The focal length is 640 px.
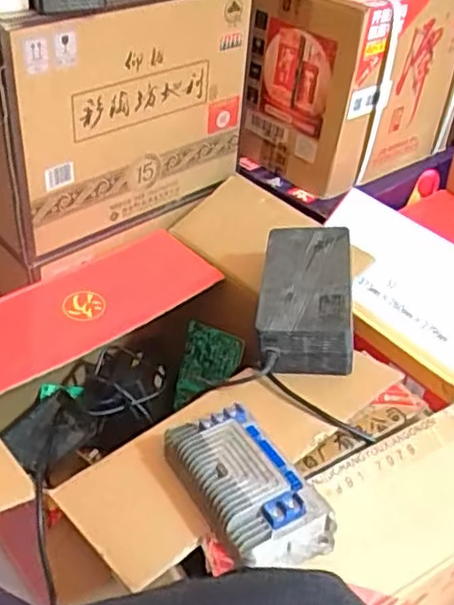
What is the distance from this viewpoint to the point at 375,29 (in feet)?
2.671

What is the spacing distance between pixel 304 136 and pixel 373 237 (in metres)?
0.191

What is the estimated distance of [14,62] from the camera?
651mm

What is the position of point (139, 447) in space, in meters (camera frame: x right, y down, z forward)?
(-0.089, 0.145, 0.662)

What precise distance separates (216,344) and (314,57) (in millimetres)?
417

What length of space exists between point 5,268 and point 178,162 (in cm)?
31.2

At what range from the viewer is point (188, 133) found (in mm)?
890

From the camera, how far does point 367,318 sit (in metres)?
0.851

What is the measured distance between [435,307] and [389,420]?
18.6 centimetres

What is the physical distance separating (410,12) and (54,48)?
467mm

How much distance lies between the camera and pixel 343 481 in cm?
62.1

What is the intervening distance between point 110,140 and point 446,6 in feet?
1.669

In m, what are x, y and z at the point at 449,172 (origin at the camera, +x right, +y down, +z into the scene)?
(0.362, -0.214, 1.055)

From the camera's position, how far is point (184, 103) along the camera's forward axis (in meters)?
0.862

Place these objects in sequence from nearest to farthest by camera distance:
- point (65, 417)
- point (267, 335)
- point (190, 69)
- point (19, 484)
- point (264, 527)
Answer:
1. point (264, 527)
2. point (19, 484)
3. point (267, 335)
4. point (190, 69)
5. point (65, 417)

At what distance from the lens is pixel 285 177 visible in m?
1.004

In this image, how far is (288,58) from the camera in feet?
2.940

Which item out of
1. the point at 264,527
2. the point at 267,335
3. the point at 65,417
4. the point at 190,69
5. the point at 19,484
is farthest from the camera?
the point at 65,417

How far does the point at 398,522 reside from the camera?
0.614 m

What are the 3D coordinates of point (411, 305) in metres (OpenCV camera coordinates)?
(0.232, 0.003, 0.825)

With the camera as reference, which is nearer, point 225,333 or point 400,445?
point 400,445

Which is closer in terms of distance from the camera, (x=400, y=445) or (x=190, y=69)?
(x=400, y=445)

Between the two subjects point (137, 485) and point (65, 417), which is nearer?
point (137, 485)
